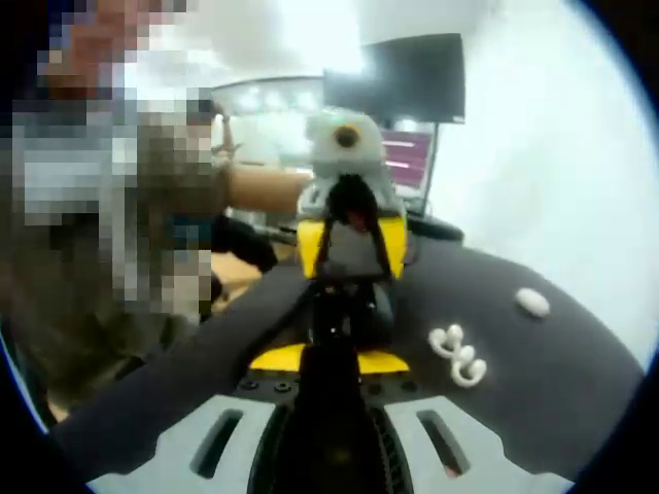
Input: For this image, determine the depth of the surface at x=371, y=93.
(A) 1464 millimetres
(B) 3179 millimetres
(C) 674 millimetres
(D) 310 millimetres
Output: C
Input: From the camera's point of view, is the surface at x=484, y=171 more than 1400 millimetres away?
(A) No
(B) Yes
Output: A
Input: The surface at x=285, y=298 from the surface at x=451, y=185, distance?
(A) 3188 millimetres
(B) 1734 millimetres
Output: B
